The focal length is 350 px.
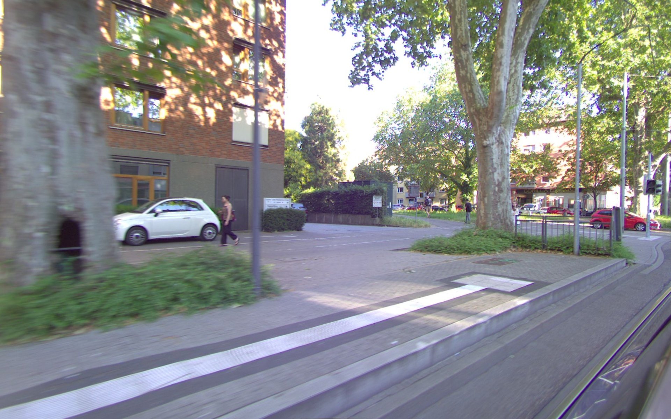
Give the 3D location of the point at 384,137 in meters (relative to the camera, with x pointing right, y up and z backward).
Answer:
(8.34, 10.30, -54.32)

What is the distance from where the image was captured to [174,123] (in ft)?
49.3

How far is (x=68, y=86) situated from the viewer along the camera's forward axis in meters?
3.62

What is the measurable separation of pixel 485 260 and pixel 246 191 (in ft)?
40.9

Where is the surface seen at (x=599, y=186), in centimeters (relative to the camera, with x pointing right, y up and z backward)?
(3992, 272, -5162)

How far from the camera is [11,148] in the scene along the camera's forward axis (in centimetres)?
341

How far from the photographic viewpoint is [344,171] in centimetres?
4470

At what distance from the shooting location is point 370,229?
1822cm

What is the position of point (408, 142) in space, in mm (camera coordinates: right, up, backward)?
(12584, 9938, -56681)

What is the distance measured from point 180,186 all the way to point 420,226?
13.5 m

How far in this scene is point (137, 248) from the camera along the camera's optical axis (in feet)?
33.0

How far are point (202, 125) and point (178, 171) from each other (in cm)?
235

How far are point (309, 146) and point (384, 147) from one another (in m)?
16.8

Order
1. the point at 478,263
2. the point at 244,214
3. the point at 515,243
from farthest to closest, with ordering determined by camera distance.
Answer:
the point at 244,214
the point at 515,243
the point at 478,263

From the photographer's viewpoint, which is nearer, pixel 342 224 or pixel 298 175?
pixel 342 224

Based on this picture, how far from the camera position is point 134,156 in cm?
1408

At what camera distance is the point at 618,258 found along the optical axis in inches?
306

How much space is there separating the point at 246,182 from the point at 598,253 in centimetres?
1404

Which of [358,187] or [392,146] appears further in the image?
[392,146]

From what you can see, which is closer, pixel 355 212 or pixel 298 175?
pixel 355 212

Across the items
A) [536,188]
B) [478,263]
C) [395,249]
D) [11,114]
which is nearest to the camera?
[11,114]

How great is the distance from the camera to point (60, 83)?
11.8ft

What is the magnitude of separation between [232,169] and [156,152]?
11.2 feet
